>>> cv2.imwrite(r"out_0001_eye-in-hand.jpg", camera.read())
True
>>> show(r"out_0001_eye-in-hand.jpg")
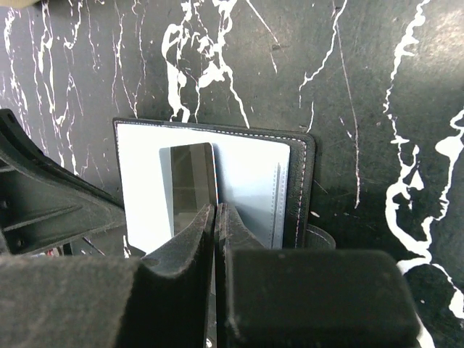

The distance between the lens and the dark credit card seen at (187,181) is 6.6 inches.
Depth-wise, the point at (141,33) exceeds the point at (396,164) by 3.1 inches.
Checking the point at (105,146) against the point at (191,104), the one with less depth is the point at (191,104).
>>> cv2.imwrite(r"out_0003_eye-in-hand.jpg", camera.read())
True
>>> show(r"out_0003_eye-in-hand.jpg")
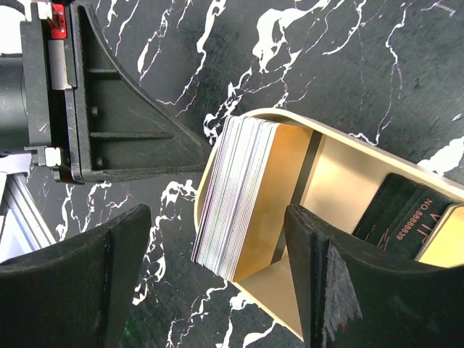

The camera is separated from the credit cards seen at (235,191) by 5.6 inches.
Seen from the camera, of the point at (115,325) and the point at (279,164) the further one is the point at (279,164).
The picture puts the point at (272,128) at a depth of 5.0 inches.
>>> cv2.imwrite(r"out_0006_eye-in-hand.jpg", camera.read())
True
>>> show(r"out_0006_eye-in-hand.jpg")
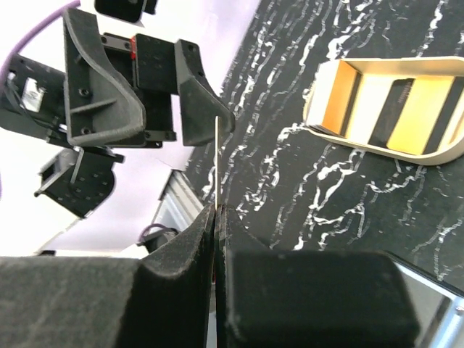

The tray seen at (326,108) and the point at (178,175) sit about 18.2 inches from each other.
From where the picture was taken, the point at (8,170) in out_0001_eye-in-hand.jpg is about 7.2 inches away.
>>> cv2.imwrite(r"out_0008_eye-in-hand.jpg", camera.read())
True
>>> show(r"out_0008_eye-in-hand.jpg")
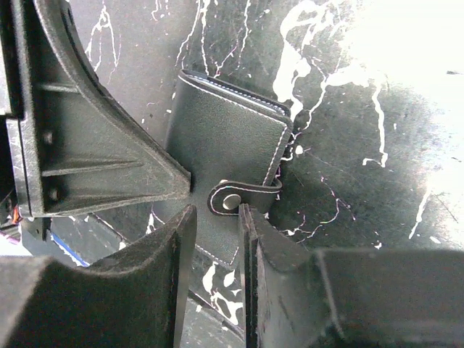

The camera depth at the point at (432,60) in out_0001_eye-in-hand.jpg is 3.6 inches.
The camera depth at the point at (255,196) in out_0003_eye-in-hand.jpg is 5.3 inches.
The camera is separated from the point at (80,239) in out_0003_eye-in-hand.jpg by 3.6 inches.
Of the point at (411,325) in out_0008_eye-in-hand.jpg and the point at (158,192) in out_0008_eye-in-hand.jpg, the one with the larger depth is the point at (158,192) in out_0008_eye-in-hand.jpg.
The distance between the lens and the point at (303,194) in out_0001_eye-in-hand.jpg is 5.1 inches.
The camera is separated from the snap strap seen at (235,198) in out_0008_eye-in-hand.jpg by 6.2 inches.
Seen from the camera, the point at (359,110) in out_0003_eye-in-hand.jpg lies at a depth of 6.3 inches.
